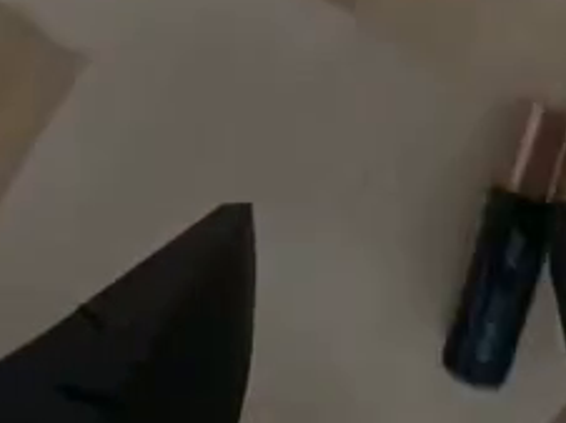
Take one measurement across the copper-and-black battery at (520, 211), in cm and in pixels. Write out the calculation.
Actual span ≈ 4.5 cm
Edges: (472, 385), (550, 107)
Span in pixels = √((550 - 472)² + (385 - 107)²) = 289 px
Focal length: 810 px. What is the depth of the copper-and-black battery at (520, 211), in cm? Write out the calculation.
Depth = focal length · actual span / span in pixels = 810 · 4.5 / 289 = 12.6 cm
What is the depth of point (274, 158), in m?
0.12
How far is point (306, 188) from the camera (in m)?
0.12
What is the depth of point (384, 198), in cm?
12.4
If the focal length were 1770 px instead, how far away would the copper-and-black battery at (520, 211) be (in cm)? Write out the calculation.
Depth = focal length · actual span / span in pixels = 1770 · 4.5 / 289 = 27.6 cm
